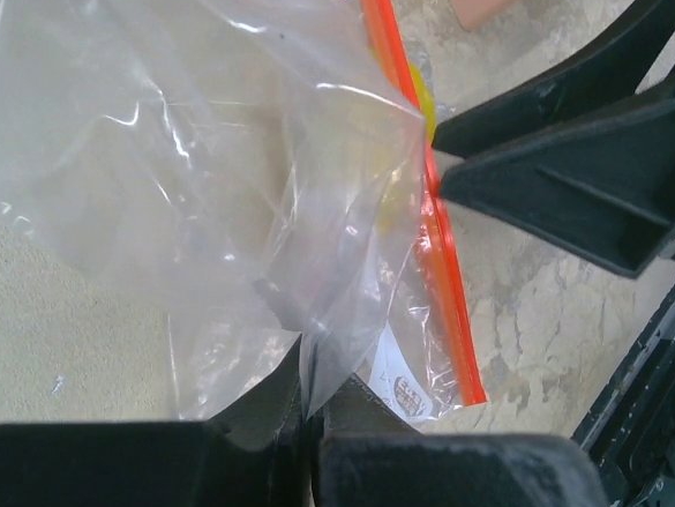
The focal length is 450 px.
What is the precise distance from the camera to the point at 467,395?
0.826 ft

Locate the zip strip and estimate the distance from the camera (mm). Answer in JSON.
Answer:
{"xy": [441, 275], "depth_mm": 242}

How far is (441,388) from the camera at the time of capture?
0.826 feet

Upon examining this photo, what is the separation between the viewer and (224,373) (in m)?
0.198

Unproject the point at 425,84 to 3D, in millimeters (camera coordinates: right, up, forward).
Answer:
(52, 100, 269)

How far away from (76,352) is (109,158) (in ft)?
0.255

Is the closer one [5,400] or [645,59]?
[5,400]

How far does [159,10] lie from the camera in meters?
0.197

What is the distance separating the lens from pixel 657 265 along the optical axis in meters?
0.390

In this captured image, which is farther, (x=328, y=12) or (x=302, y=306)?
(x=328, y=12)

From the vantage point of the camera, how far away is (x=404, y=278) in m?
0.244

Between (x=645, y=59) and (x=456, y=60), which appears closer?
(x=645, y=59)

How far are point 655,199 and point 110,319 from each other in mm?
210

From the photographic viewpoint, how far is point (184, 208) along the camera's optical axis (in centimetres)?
19.4

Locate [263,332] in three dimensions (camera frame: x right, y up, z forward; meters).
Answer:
(-0.034, -0.036, 0.204)

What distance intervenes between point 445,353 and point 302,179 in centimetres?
12.7

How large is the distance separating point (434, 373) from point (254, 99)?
0.172 metres

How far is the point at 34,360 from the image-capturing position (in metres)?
0.165
